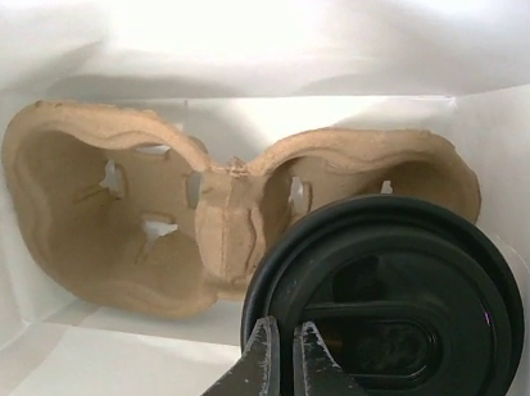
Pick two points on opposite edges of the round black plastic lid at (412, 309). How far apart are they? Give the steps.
Physical size ~ 8.7 cm
Edge pixels: (243, 321), (521, 302)
Apparent size = sqrt((521 - 243)**2 + (321 - 302)**2) = 279 px
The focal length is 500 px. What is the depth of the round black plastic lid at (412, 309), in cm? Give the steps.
Distance from the camera = focal length * physical size / apparent size = 500 * 8.7 / 279 = 15.6 cm
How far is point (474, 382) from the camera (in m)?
0.158
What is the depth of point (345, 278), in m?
0.156
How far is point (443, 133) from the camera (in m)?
0.258
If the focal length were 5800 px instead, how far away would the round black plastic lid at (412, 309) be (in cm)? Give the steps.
Distance from the camera = focal length * physical size / apparent size = 5800 * 8.7 / 279 = 180.9 cm
